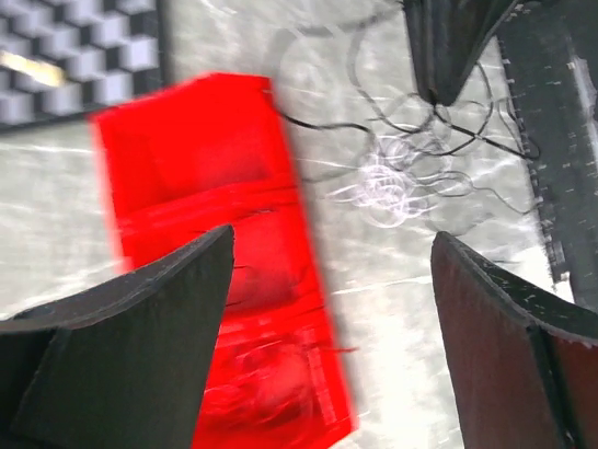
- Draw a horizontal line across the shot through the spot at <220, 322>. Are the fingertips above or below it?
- In the shot, the fingertips are above the spot at <220, 322>.
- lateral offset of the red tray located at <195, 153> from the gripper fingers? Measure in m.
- From here, 0.173 m left.
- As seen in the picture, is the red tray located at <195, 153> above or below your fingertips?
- The red tray located at <195, 153> appears above the fingertips in the picture.
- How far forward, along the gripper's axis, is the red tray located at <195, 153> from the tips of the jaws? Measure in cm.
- Roughly 25.9 cm.
